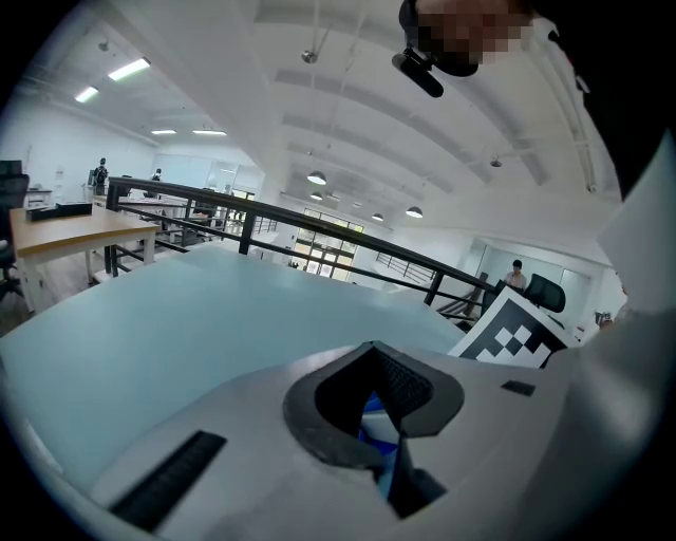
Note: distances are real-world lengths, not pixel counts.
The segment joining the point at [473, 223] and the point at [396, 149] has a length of 3.2 meters.
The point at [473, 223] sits 3.8 meters from the camera.
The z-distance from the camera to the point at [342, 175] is 5.8 meters.
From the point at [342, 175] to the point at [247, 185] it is 3.6 meters.
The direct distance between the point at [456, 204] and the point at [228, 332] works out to 6.4 meters.
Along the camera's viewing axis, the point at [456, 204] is 4.4 meters out.
